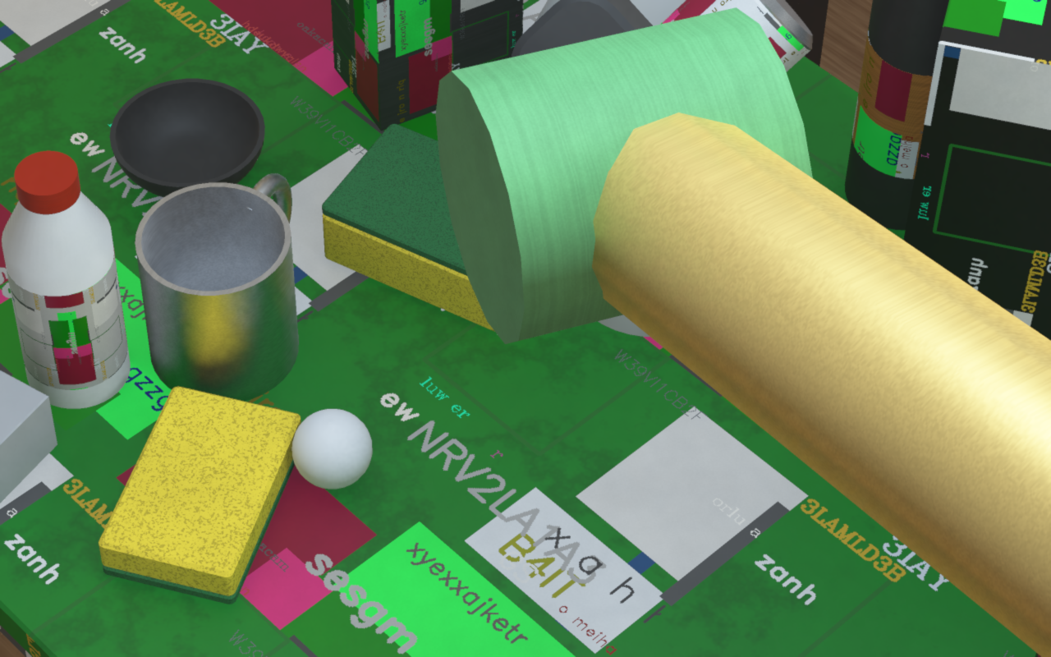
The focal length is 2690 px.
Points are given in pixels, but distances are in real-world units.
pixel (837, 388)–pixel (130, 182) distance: 0.75 m
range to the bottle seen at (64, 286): 1.30 m
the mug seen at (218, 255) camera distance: 1.40 m
